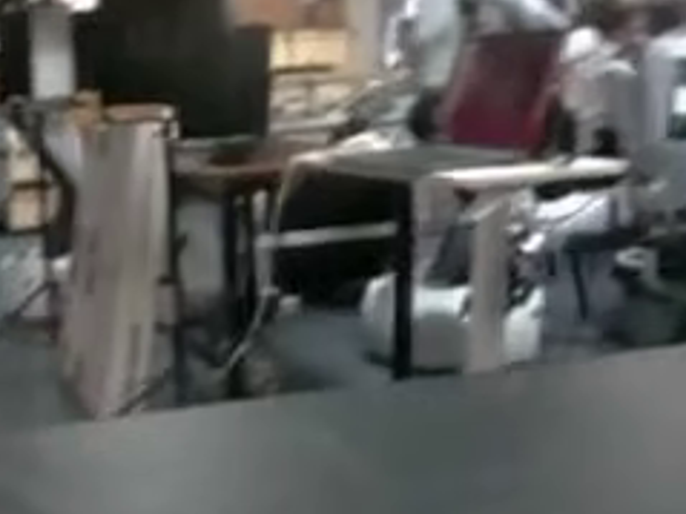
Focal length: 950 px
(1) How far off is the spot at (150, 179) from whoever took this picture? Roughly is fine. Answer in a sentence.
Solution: It's about 2.4m away.
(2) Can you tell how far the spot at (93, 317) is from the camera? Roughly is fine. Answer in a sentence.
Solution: It's about 2.6m away.
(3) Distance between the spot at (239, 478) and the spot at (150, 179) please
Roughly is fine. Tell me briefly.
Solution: Around 1.9m.
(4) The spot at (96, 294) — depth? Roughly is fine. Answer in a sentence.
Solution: The camera is 2.6m from the spot at (96, 294).
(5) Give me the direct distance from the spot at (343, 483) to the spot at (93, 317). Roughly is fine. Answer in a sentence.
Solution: I'd say 2.2m.
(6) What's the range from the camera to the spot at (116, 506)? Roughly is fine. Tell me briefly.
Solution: About 0.5m.
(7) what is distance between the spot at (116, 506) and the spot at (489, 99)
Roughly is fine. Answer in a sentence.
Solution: It's about 1.7m.
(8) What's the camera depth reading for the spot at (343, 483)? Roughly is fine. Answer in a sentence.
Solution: Its depth is about 0.5m.
